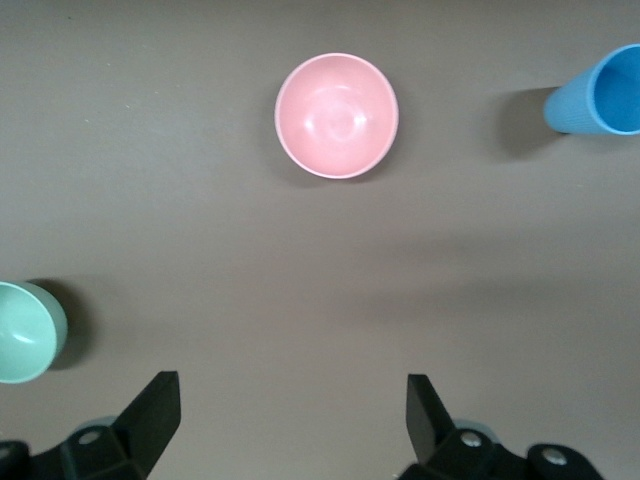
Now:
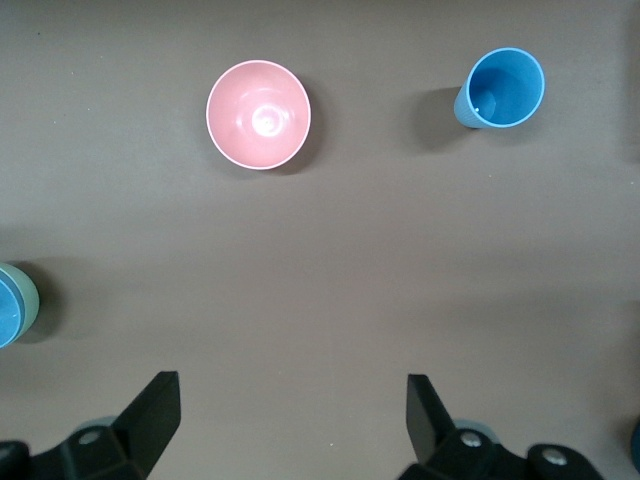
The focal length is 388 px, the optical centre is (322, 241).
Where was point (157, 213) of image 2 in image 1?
[206, 225]
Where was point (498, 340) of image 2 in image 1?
[581, 362]
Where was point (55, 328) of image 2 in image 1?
[84, 354]
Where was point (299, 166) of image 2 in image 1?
[372, 174]
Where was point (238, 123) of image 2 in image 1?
[307, 125]
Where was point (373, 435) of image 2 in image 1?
hidden
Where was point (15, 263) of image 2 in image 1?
[38, 282]
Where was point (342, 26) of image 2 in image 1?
[424, 17]
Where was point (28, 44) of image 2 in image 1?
[57, 30]
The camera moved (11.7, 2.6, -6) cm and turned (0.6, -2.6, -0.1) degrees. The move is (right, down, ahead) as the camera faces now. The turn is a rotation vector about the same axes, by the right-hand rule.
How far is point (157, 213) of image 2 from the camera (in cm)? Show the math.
Same point in image 1: (206, 225)
Lens distortion: small
Without the rotation = (206, 225) rotated by (-0.6, 2.6, 0.1) degrees = (225, 229)
Shift in x = 225 − 157 = 68 px
Pixels from centre = 225 − 322 = -97 px
Depth = (focal length × move right − pixels from centre × move ahead) ÷ shift = (388 × 11.7 − (-97) × (-6)) ÷ 68 = (4539.6 − 582) ÷ 68 = 3957.6 ÷ 68 = 58.2 cm
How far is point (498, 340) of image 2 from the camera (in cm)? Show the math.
Same point in image 1: (581, 362)
Lens distortion: small
Without the rotation = (581, 362) rotated by (-0.6, 2.6, 0.1) degrees = (608, 371)
Shift in x = 608 − 498 = 110 px
Pixels from centre = 608 − 322 = 286 px
Depth = (focal length × move right − pixels from centre × move ahead) ÷ shift = (388 × 11.7 − 286 × (-6)) ÷ 110 = (4539.6 − (-1716)) ÷ 110 = 6255.6 ÷ 110 = 56.9 cm
